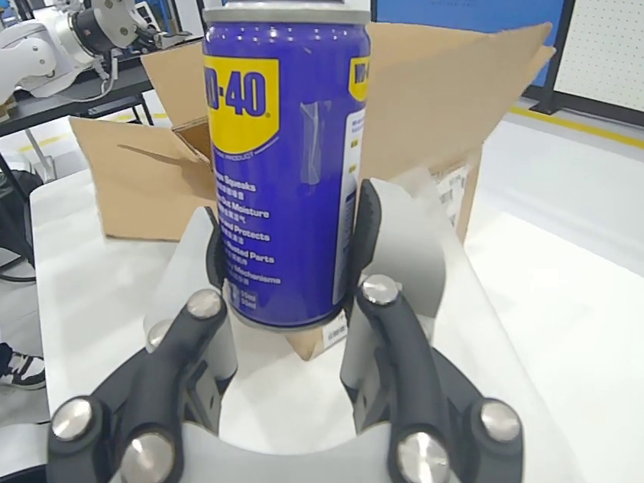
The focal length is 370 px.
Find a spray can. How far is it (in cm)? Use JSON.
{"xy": [285, 50], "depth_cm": 7.8}
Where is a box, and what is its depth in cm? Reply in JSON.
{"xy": [441, 89], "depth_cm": 24.9}
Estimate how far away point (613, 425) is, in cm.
28.7
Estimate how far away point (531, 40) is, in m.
0.27
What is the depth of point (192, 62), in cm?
51.6
